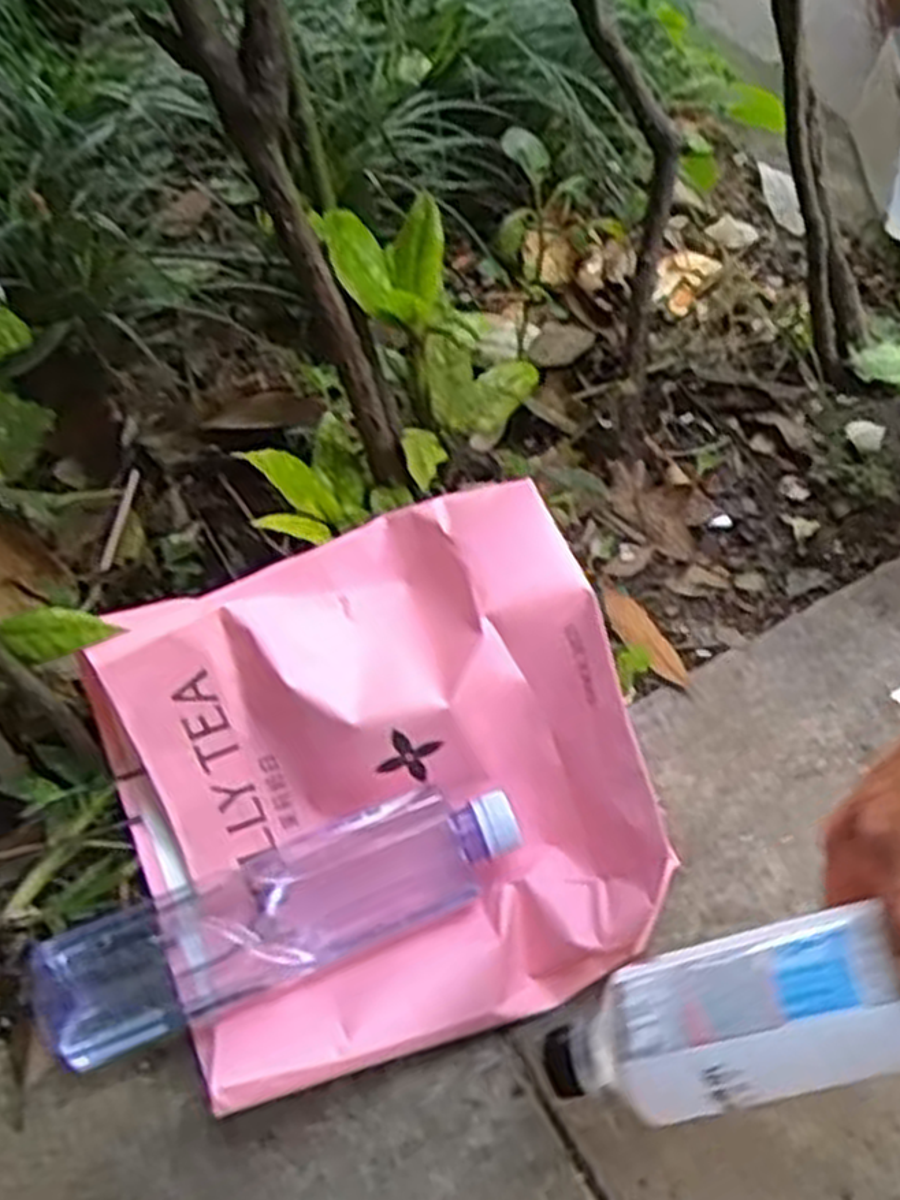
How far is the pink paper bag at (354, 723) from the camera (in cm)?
56.7
